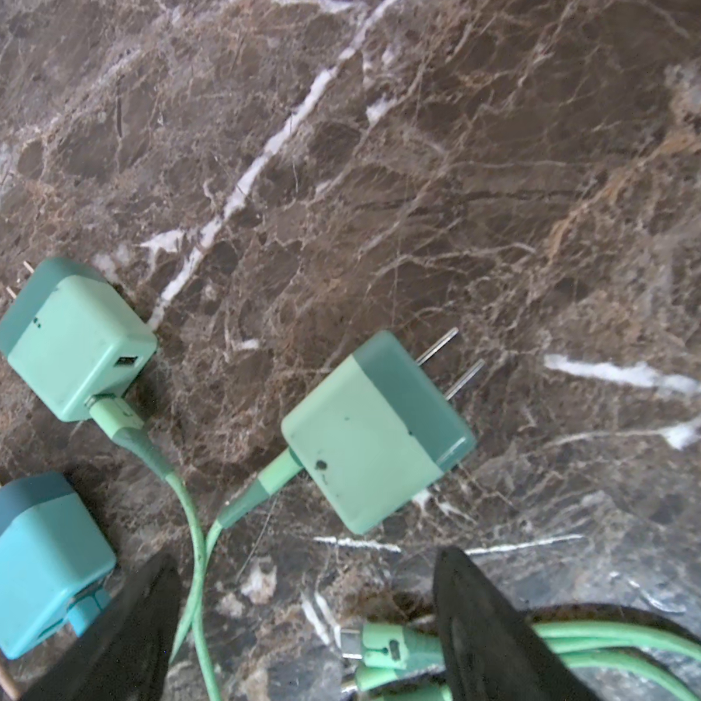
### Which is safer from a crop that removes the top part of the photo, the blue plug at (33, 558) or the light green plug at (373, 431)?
The blue plug.

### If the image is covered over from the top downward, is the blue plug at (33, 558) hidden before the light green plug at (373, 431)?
No.

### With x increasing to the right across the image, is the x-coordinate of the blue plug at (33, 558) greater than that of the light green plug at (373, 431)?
No.

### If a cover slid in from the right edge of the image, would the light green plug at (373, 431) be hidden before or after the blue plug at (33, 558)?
Before.

